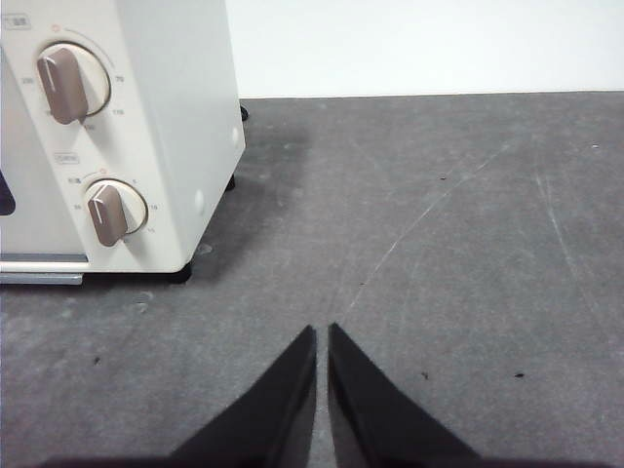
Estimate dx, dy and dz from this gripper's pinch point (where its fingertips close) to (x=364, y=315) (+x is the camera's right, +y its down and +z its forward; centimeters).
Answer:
(2.9, 2.5, 16.9)

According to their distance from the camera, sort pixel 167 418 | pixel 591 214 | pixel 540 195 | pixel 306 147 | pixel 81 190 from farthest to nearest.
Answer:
1. pixel 306 147
2. pixel 540 195
3. pixel 591 214
4. pixel 81 190
5. pixel 167 418

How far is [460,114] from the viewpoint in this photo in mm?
610

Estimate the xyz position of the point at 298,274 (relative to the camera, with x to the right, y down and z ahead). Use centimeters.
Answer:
(-1.6, 3.1, 33.1)

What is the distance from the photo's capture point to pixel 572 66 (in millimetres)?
658

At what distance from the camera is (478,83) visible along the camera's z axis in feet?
2.221

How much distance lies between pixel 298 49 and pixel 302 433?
2.116ft

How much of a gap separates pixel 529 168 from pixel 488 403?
310mm

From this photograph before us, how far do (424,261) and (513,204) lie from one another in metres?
0.127

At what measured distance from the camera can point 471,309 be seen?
0.294 m

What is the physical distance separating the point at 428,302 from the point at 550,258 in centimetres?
11.2

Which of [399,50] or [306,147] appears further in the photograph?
[399,50]

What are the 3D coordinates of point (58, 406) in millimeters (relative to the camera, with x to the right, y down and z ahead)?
(-143, 95, 241)

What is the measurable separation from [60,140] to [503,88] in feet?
2.078

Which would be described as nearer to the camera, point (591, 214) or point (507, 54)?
point (591, 214)

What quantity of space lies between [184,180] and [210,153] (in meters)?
0.058

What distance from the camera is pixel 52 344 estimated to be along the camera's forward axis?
10.96 inches

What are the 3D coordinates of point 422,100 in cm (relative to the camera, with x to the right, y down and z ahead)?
(15.5, -19.9, 66.5)

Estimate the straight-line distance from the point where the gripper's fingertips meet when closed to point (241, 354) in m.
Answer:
0.159

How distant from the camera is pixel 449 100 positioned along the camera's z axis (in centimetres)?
66.1

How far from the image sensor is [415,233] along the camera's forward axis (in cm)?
37.1

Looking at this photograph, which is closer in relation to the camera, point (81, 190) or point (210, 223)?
point (81, 190)

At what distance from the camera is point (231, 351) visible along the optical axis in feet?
0.886

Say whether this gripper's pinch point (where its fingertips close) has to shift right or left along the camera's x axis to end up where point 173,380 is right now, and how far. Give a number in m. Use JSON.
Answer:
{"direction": "left", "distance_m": 0.085}

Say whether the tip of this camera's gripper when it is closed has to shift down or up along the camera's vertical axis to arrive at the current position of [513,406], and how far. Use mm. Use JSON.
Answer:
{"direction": "down", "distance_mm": 62}

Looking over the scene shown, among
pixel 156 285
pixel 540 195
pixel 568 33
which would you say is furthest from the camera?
pixel 568 33

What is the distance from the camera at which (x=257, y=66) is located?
0.671 m
